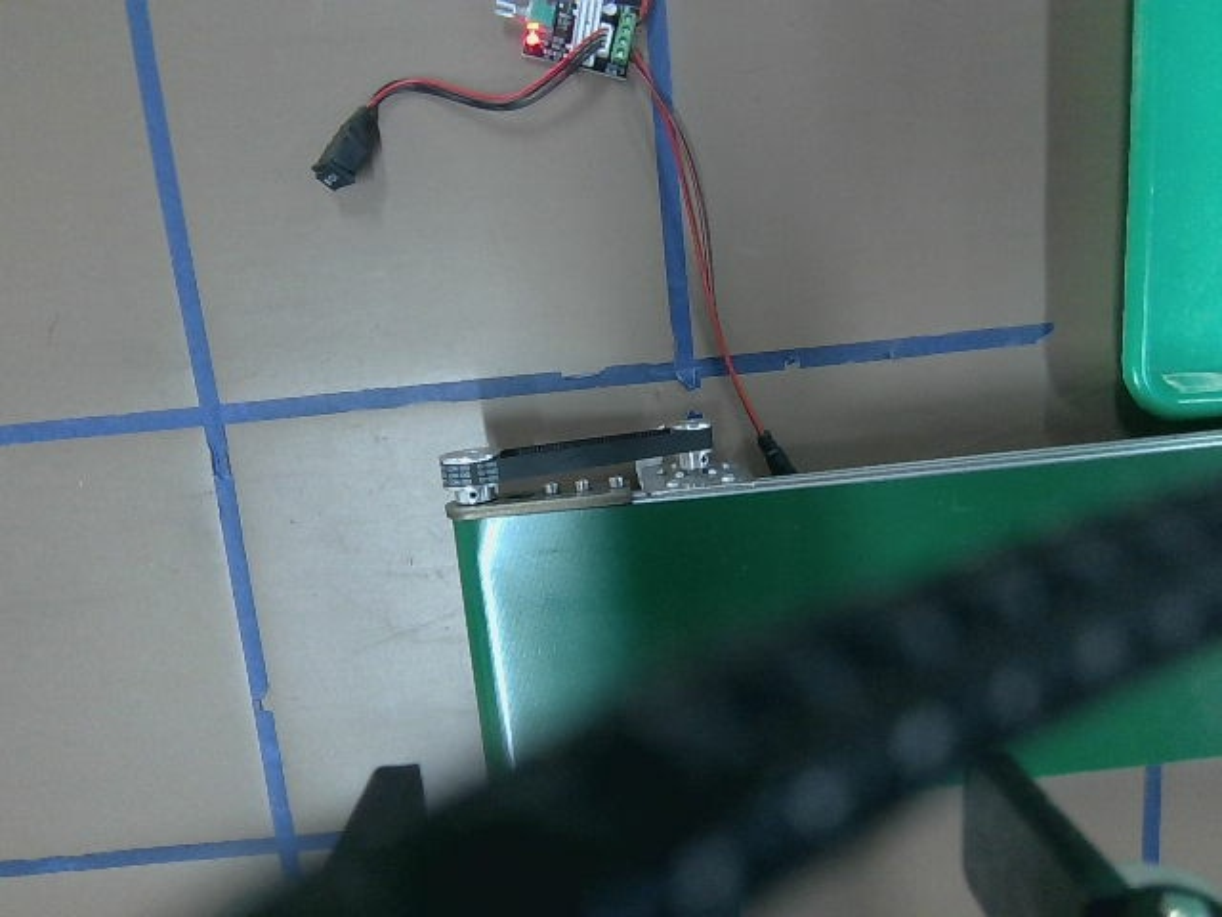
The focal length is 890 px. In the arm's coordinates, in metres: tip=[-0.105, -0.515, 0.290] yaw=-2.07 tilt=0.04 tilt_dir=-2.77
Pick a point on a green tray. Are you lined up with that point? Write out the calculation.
Green tray: at (1173, 272)
Where the gripper would land: (633, 523)
Offset right in the picture ≈ 0.270 m
Offset up in the picture ≈ 0.106 m
Picture right, in the arm's axes = (cos(yaw), sin(yaw)) = (cos(-2.07), sin(-2.07)) = (-0.479, -0.878)
Picture up, in the arm's axes = (-sin(yaw), cos(yaw)) = (0.878, -0.479)
Move = offset right * picture right + offset up * picture up = 0.270 * (-0.479, -0.878) + 0.106 * (0.878, -0.479) = (-0.036, -0.288) m
Target = tip + move = (-0.105, -0.515) + (-0.036, -0.288) = (-0.141, -0.803) m
Length of the move = sqrt((-0.036)^2 + (-0.288)^2) = 0.290 m
Lined up (within 0.02 m)? 0.290 >= 0.02, so no
